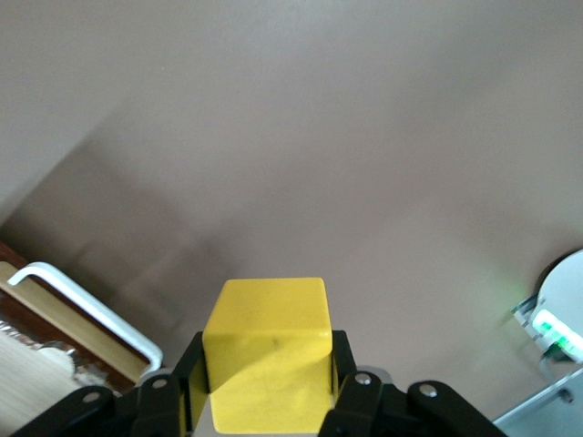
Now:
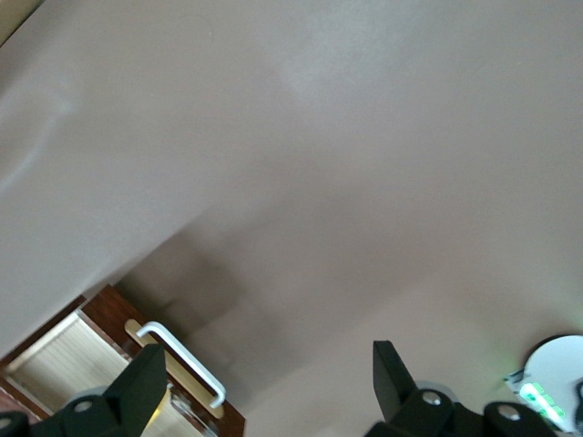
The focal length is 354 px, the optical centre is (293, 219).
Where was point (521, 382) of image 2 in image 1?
[534, 311]
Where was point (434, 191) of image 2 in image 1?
[429, 64]
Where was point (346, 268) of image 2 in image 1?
[319, 181]
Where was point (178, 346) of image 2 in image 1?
[81, 295]
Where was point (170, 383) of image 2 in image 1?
[72, 350]
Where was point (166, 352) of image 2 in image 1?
[63, 306]
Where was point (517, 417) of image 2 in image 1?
on the gripper
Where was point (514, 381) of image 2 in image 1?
[524, 310]
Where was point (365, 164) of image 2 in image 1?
[337, 26]
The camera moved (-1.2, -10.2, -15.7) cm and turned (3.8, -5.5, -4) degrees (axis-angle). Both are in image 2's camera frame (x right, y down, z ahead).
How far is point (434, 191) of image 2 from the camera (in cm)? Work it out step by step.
In image 1: (429, 64)
Lens distortion: small
With the camera's turn undone = (429, 64) rotated by (-3.8, 5.5, 4) degrees = (475, 96)
Shift in y = 96 - 191 = -95 px
Pixels from centre = 96 - 219 = -123 px
Depth = (focal length · move down - pixels from centre · move ahead) / shift = (354 · (-10.2) - (-123) · (-15.7)) / (-95) = (-3610.8 - 1931.1) / (-95) = -5541.9 / (-95) = 58.3 cm
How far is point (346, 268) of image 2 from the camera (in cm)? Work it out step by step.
In image 1: (319, 181)
Lens distortion: small
With the camera's turn undone = (319, 181) rotated by (-3.8, 5.5, 4) degrees = (355, 207)
Shift in y = 207 - 268 = -61 px
Pixels from centre = 207 - 219 = -12 px
Depth = (focal length · move down - pixels from centre · move ahead) / shift = (354 · (-10.2) - (-12) · (-15.7)) / (-61) = (-3610.8 - 188.4) / (-61) = -3799.2 / (-61) = 62.3 cm
